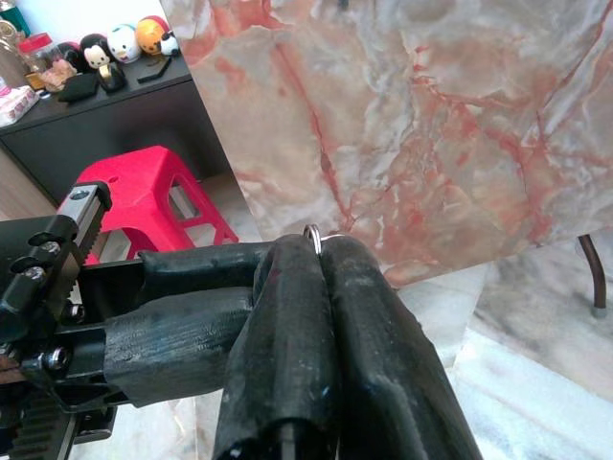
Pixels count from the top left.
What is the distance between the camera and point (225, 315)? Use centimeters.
10.0
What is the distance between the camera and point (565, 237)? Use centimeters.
75.7
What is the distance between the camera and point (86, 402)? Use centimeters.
9.9
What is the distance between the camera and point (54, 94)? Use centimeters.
126.2
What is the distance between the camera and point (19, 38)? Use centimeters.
125.0
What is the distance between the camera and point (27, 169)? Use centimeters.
122.5
